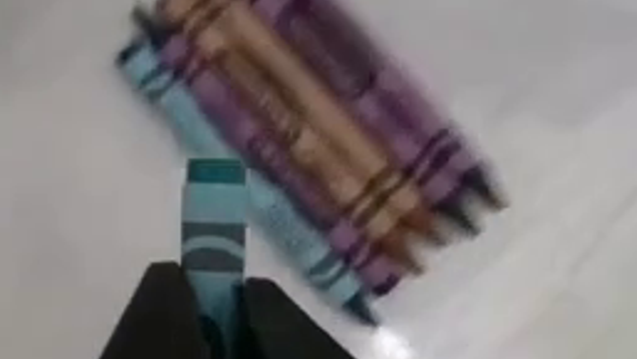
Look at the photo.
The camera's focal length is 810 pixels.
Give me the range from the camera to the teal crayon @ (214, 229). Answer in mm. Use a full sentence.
Along the camera's viewing axis, the teal crayon @ (214, 229) is 105 mm out.

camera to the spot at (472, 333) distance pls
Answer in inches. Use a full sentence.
In this image, the depth of the spot at (472, 333) is roughly 8 in.

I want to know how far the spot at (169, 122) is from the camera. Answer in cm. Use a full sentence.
The camera is separated from the spot at (169, 122) by 20 cm.

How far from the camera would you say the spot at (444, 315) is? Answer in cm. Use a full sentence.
From the lens, the spot at (444, 315) is about 21 cm away.

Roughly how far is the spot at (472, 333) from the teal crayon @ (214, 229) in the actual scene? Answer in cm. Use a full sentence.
A string stretched from the spot at (472, 333) to the teal crayon @ (214, 229) would measure 12 cm.

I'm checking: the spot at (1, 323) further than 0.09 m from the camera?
yes

